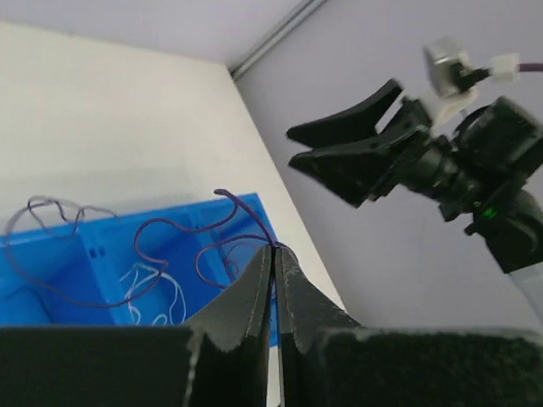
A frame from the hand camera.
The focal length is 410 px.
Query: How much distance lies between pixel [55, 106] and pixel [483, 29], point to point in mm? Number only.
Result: 756
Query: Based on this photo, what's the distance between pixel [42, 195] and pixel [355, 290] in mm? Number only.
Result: 702
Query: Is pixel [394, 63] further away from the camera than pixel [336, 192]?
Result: Yes
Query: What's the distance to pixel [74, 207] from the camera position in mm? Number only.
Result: 550
